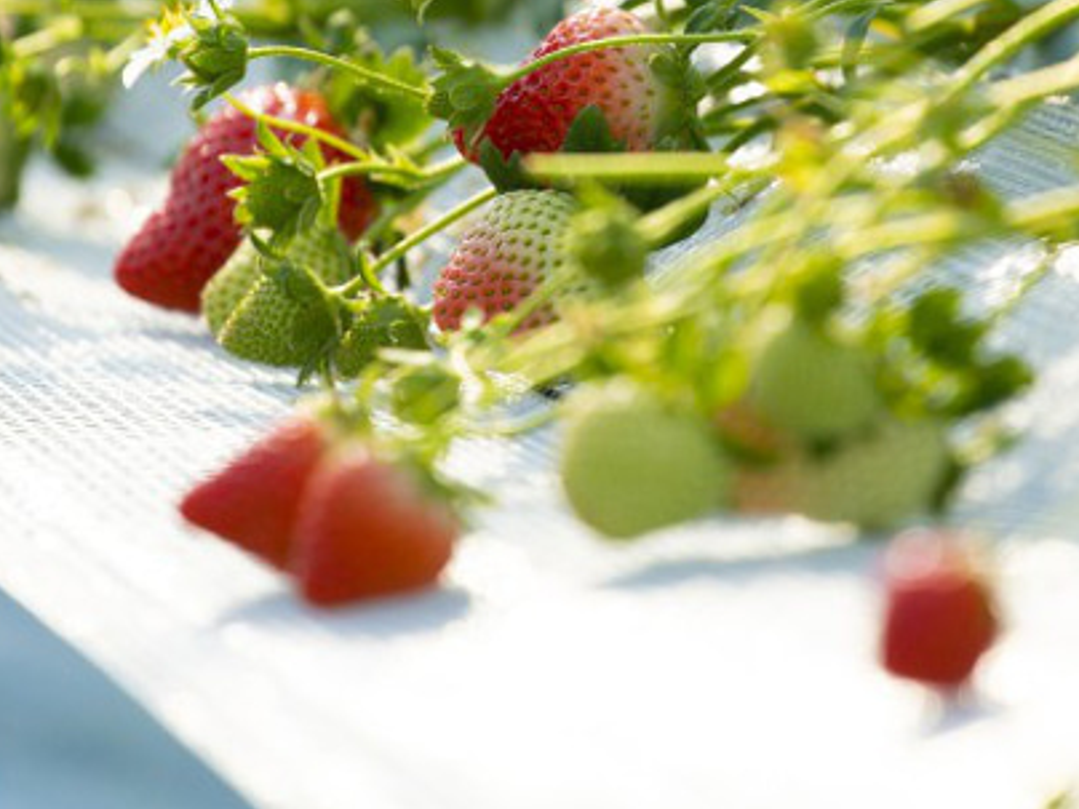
Give the 3D distance separating the small green fruit @ (x=636, y=463) and the unripe green strawberry @ (x=858, y=479).
~3.5 cm

Is the small green fruit @ (x=636, y=463) more distant from the camera than 90 cm? Write 1 for yes and 0 for no.
0

Tell me whether the pale pink strawberry @ (x=578, y=89) is closer to the camera than the unripe green strawberry @ (x=858, y=479). Write 1 for yes and 0 for no.
0

Please give distance of the spot at (x=735, y=620) from the pale pink strawberry @ (x=578, y=89).
~14.0 cm

What distance is the spot at (x=158, y=380) from the camera at?
~72.2 cm

dist the spot at (x=356, y=201) to the spot at (x=802, y=594)?
~20.2 cm

I want to know how far the spot at (x=802, y=594) is from the camera.
~57.1 cm

